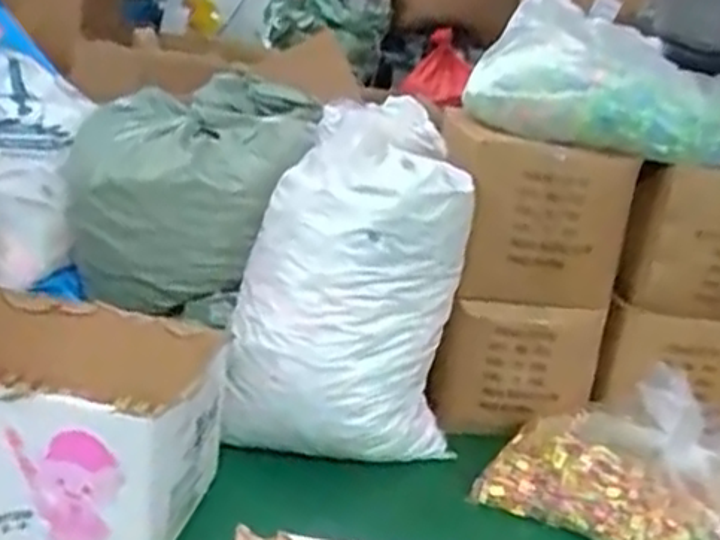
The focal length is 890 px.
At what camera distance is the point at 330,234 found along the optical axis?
1777mm

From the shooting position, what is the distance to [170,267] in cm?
202.0

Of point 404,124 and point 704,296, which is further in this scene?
point 704,296

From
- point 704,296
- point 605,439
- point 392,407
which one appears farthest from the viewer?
point 704,296

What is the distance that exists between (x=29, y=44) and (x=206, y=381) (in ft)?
4.212

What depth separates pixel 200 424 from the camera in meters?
1.561

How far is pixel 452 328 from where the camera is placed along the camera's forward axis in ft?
6.873

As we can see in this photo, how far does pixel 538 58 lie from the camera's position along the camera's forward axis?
1937 millimetres

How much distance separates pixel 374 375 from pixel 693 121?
3.124 ft

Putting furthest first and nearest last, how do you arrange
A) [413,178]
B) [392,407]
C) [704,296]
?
[704,296], [392,407], [413,178]

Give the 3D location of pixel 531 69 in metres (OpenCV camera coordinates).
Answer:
(0.385, -0.450, 1.981)

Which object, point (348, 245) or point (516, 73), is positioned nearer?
point (348, 245)

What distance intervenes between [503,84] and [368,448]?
2.939 ft

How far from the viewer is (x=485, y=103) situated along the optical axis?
2026 millimetres

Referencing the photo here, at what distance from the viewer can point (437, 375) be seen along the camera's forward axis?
222.0 cm

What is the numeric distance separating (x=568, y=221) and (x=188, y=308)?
887mm

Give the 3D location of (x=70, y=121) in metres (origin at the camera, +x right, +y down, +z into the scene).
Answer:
(-0.702, -0.360, 2.173)

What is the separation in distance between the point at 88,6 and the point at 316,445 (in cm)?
139.2

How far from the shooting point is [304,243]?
172.2 cm

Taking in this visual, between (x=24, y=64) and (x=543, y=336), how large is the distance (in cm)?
148.0

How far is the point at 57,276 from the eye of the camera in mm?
2090

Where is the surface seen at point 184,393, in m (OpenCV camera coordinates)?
(-0.302, 0.211, 1.532)

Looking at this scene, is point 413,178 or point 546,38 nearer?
point 413,178
